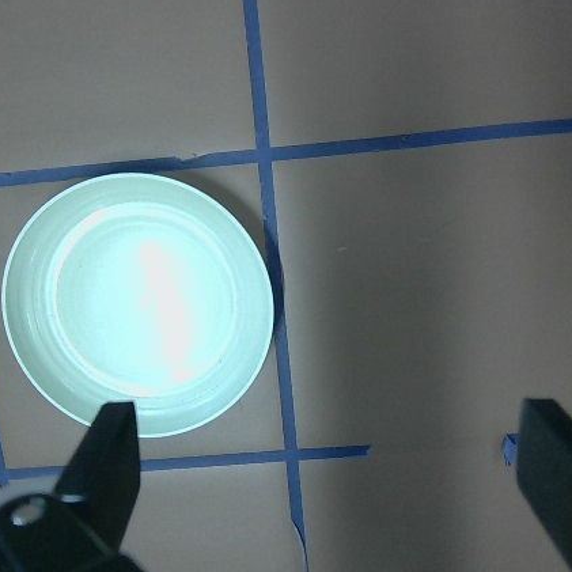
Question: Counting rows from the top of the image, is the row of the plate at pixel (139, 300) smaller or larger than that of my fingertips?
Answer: Smaller

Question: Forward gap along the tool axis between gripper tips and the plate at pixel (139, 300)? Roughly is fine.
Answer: 0.31 m

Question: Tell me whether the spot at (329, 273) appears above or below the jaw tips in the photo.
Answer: Above

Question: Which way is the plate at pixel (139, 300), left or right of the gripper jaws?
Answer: Left

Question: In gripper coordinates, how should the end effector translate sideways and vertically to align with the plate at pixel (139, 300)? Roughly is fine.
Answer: 0.12 m left; 0.05 m down

